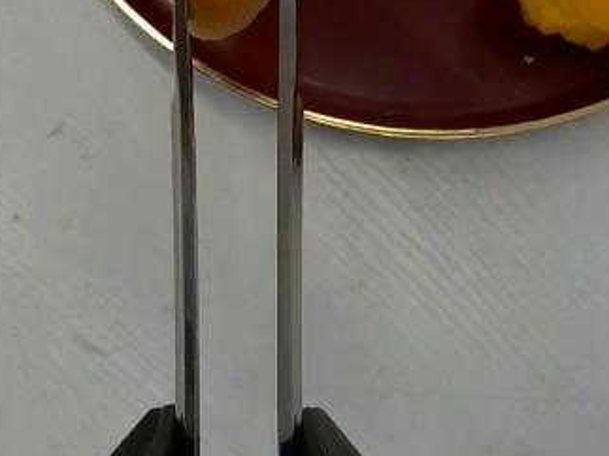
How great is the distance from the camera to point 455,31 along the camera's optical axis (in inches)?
10.70

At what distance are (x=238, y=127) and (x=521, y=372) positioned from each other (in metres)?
0.14

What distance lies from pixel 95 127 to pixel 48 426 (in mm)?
115

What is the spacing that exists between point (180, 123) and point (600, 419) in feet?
0.61

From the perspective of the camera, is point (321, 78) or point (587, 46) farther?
point (321, 78)

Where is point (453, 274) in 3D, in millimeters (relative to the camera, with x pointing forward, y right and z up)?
(274, 54, -17)

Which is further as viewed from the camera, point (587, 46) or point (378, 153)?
point (378, 153)

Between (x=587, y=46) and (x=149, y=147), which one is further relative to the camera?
(x=149, y=147)

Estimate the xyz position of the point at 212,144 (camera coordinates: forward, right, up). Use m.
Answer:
(0.275, -0.034, 0.030)

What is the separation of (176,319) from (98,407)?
0.04m

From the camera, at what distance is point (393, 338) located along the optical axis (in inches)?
10.76

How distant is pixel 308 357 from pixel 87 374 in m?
0.08

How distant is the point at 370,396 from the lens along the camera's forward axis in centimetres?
27.2

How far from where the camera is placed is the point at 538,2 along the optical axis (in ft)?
0.78

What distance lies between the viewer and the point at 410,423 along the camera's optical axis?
27.2cm

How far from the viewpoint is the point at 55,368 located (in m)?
0.27

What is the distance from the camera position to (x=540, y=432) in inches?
10.72

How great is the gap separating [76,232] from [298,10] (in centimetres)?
11.4

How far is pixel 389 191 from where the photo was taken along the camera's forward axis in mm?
275

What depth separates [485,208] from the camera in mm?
275

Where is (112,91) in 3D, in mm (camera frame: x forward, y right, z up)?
(276, -71, 50)
